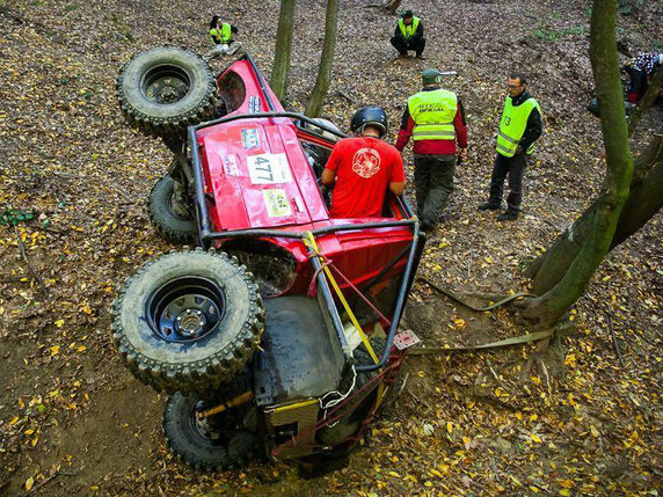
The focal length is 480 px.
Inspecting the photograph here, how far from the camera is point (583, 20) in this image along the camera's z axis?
1406 cm

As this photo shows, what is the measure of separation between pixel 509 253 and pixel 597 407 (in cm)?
220

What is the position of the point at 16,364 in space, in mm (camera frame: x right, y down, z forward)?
(-3060, 1125, 4463)

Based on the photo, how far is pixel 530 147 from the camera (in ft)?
20.8

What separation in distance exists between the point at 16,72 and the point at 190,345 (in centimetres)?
817

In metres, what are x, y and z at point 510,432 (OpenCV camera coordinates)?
(1.66, 1.72, 4.52)

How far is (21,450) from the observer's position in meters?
4.00

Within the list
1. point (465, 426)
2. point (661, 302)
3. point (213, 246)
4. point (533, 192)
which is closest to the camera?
point (213, 246)

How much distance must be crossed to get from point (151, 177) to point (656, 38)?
547 inches

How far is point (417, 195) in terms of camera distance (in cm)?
696

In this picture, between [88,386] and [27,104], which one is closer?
[88,386]

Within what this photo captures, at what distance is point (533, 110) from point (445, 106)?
3.45ft

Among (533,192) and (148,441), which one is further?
(533,192)

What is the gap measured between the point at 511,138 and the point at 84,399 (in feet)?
18.9

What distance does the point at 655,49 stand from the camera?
505 inches

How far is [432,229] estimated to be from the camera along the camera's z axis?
22.2ft

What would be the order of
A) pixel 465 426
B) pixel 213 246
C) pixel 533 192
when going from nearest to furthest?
pixel 213 246 < pixel 465 426 < pixel 533 192

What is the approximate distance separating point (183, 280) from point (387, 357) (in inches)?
59.4

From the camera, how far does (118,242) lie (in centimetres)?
596

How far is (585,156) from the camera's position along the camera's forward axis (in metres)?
8.78

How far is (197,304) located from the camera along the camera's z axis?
3404mm

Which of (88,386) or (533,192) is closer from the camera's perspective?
(88,386)

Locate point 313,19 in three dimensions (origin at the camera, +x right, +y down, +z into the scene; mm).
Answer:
(-614, -7421, 15365)
